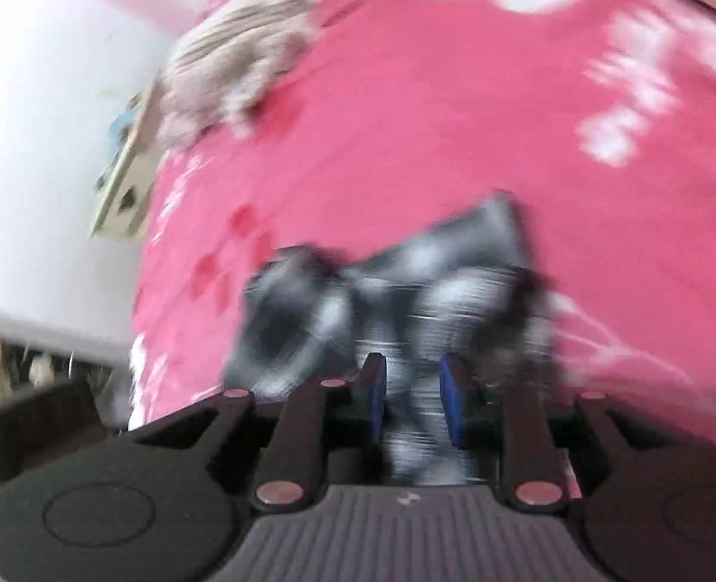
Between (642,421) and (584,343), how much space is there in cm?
10.7

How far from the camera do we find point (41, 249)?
4.629ft

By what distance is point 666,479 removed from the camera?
51 millimetres

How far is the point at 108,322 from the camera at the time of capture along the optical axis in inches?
62.02

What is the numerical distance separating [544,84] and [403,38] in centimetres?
15.5

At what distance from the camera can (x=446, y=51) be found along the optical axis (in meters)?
0.278

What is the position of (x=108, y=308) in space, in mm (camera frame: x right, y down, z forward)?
(-1025, 81, 1581)

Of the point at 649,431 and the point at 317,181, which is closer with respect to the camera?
the point at 649,431

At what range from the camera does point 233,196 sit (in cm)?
50.5

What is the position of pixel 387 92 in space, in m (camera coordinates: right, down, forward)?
(0.020, -0.155, 0.318)

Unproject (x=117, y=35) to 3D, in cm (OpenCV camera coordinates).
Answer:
(-85.5, -84.2, 113.8)

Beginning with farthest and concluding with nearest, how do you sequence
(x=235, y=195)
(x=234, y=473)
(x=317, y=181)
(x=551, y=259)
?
(x=235, y=195) → (x=317, y=181) → (x=551, y=259) → (x=234, y=473)

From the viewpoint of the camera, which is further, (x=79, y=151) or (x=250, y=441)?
(x=79, y=151)

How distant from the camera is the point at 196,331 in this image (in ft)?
1.657

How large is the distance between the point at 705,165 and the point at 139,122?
136.3cm

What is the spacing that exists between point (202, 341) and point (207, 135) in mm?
362

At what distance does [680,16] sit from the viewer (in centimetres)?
13.8

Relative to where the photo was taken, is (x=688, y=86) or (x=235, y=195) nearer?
(x=688, y=86)

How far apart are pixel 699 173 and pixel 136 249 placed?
1901 millimetres

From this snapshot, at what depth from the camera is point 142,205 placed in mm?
1319

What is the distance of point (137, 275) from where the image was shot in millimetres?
1680

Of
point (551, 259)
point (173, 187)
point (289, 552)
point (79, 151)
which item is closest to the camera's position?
point (289, 552)

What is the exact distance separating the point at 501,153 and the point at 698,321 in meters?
0.142
